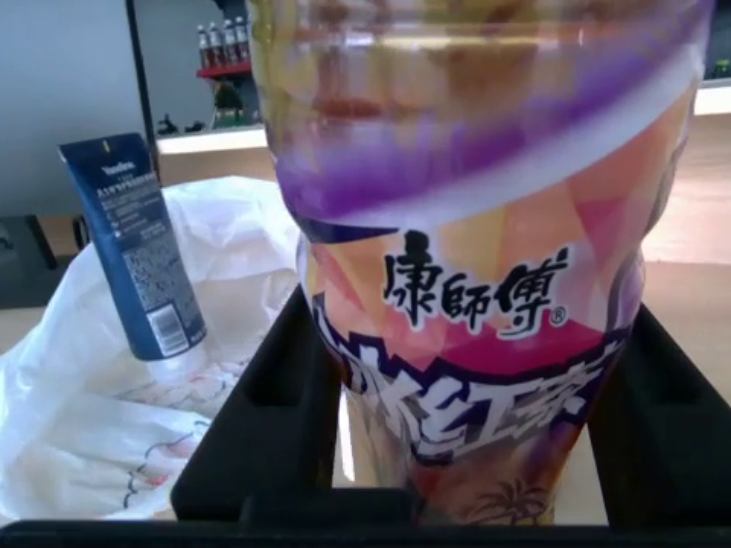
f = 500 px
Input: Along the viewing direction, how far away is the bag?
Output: 32.7 centimetres.
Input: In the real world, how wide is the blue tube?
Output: 5.9 centimetres.
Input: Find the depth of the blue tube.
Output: 35.6 centimetres.
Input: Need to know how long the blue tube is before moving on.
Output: 18.5 centimetres.
